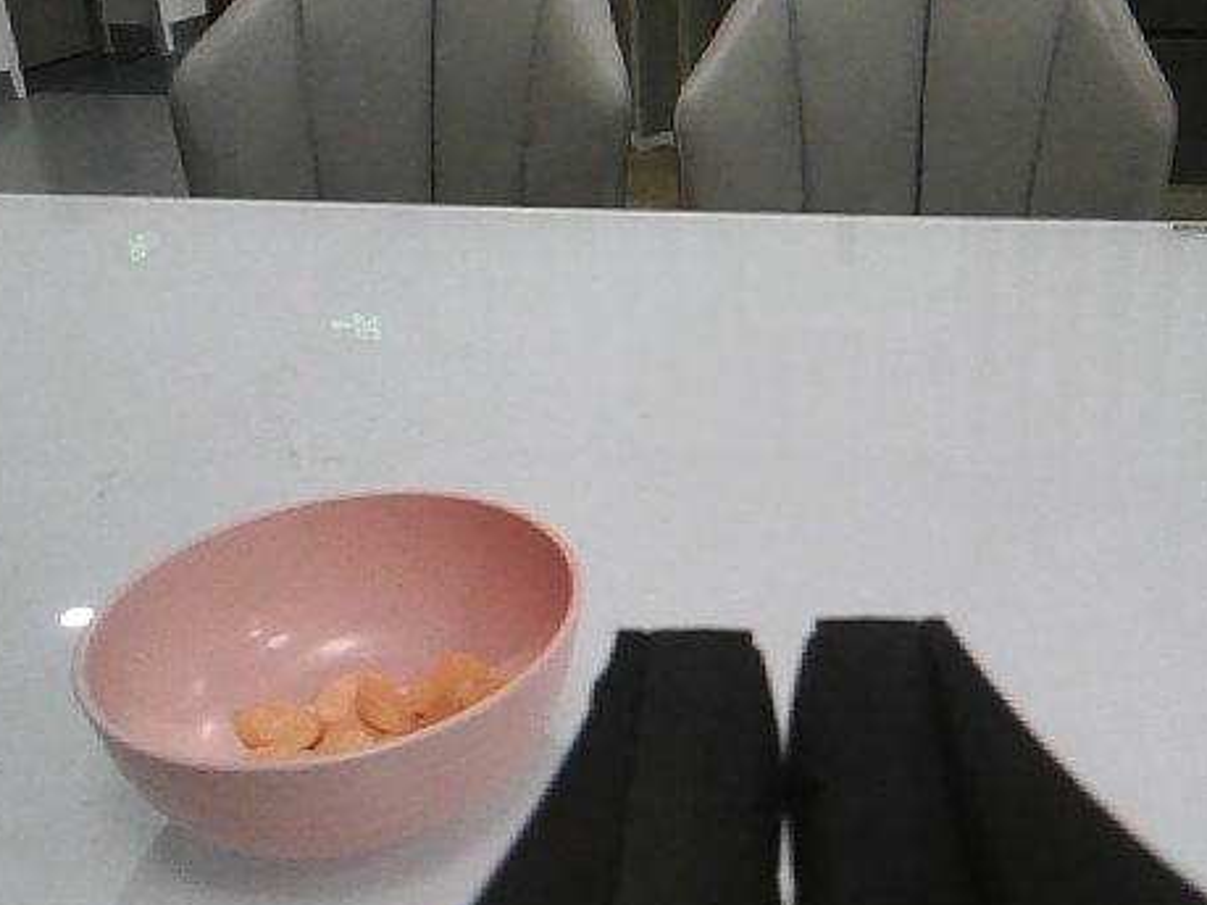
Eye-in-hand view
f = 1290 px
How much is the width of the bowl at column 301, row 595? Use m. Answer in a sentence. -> Measured across, the bowl at column 301, row 595 comes to 0.125 m.
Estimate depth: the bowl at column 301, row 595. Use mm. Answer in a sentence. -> The bowl at column 301, row 595 lies at roughly 408 mm from the camera.
